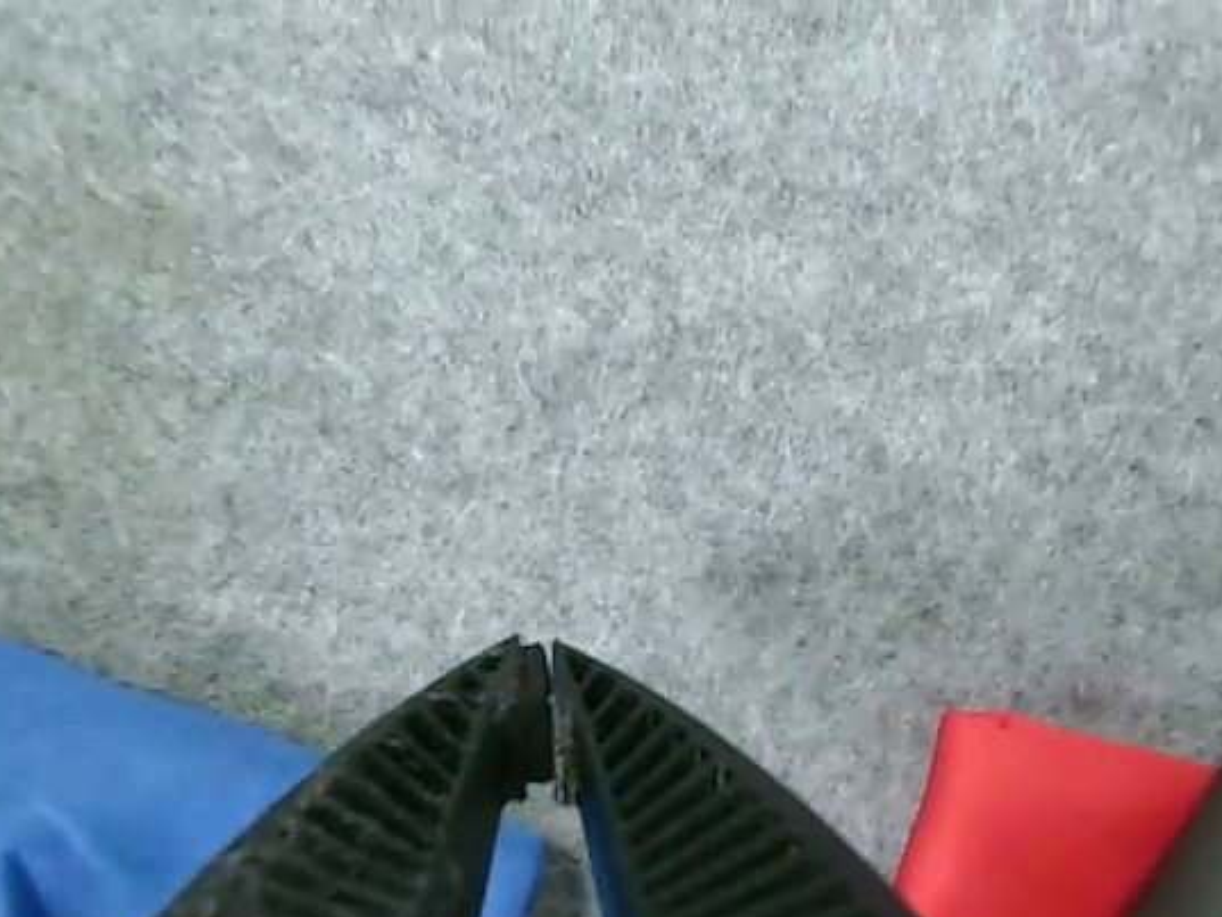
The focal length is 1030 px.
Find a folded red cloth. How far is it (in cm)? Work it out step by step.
Position in the image: (1038, 831)
Endpoints: (931, 771), (1135, 902)
Apparent size = √((1135 - 931)² + (902 - 771)²) = 242 px
Real size ≈ 3.4 cm
Depth = focal length × real size / apparent size = 1030 × 3.4 / 242 = 14.5 cm
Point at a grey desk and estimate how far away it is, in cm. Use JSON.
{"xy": [811, 342], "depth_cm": 15.9}
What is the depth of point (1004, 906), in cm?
15.1
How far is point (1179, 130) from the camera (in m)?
0.156
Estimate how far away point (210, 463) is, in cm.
16.1
